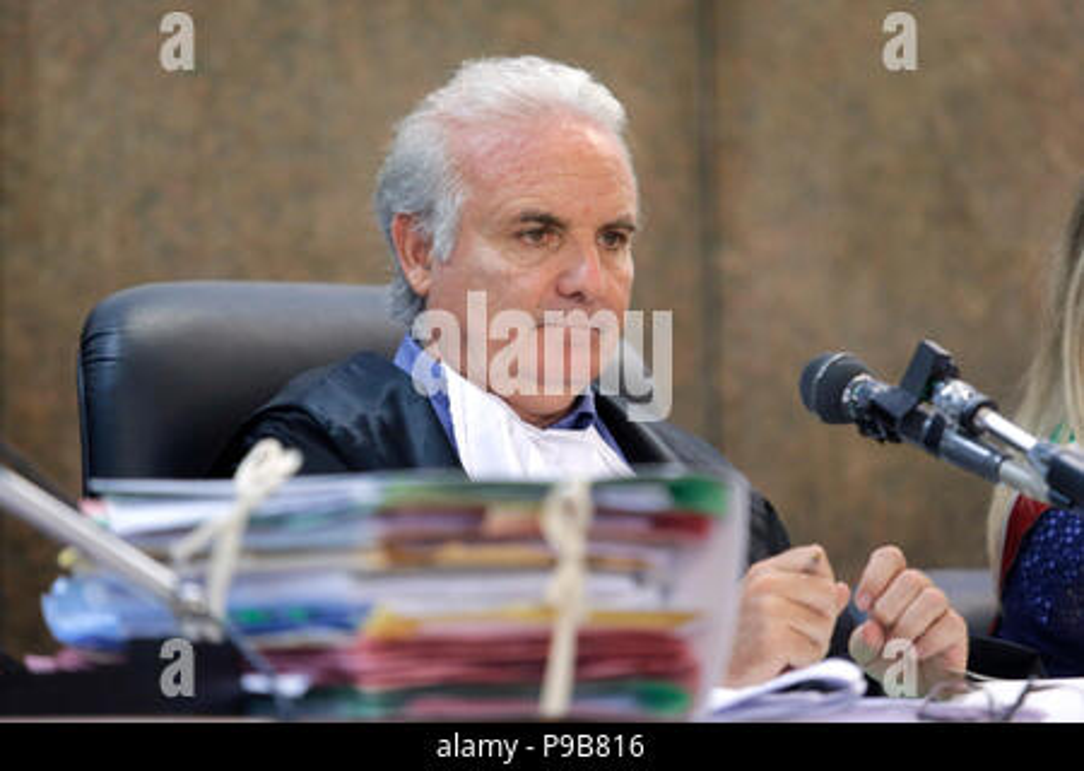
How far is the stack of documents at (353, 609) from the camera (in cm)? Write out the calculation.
Opposite edges: (43, 596), (738, 592)
Real span across the line of sight ~ 34.8 cm
Apparent span = sqrt((738 - 43)**2 + (596 - 592)**2) = 695 px
Focal length ~ 5900 px
Distance from the camera = focal length * real span / apparent span = 5900 * 34.8 / 695 = 295.4 cm
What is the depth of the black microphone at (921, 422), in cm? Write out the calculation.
Opposite edges: (806, 364), (1078, 463)
Real span across the line of sight ~ 17.0 cm
Apparent span = sqrt((1078 - 806)**2 + (463 - 364)**2) = 289 px
Distance from the camera = focal length * real span / apparent span = 5900 * 17.0 / 289 = 347.1 cm
